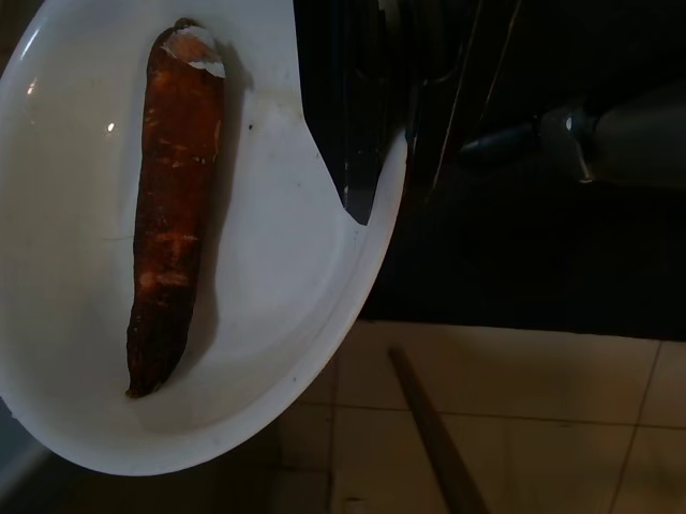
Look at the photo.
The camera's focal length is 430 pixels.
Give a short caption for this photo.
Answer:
A long reddish-brown root on a white dish
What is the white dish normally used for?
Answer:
Holding or serving food
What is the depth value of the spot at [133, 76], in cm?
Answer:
16.1 centimeters
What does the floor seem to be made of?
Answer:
Tiles
